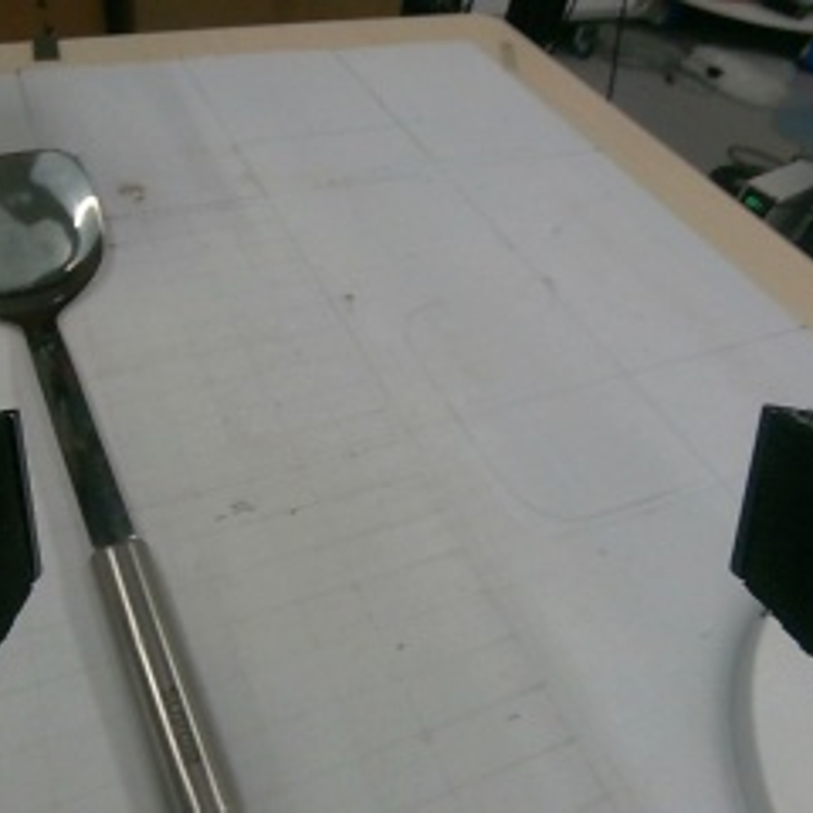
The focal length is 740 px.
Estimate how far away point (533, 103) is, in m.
0.580
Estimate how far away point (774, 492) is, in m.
0.086
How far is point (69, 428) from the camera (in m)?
0.316
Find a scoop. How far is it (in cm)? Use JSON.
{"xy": [1, 211], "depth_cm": 37.9}
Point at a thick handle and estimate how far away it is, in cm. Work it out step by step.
Pixel: (191, 767)
Endpoints: (137, 688), (189, 671)
Apparent size = sqrt((189 - 137)^2 + (688 - 671)^2) = 55 px
True size: about 1.8 cm
Depth = focal length * true size / apparent size = 740 * 1.8 / 55 = 24.2 cm
